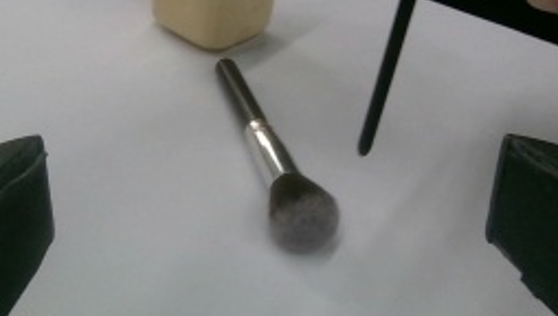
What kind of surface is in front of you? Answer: It is a plain, smooth white or light grey surface.
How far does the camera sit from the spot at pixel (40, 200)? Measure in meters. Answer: 0.084 m
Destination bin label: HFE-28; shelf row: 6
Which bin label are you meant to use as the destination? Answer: The destination bin label is HFE-28.
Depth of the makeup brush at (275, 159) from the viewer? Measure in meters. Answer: 0.264 m
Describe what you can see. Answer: A makeup brush with a dark handle, a silver ferrule and fluffy bristles lies on a pale surface, with part of a cream-coloured object and a thin black rod-like item near the top, and dark gripper jaws at either side.
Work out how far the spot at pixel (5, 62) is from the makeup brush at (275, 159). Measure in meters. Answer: 0.204 m
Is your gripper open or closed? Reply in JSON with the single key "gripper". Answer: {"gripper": "open"}
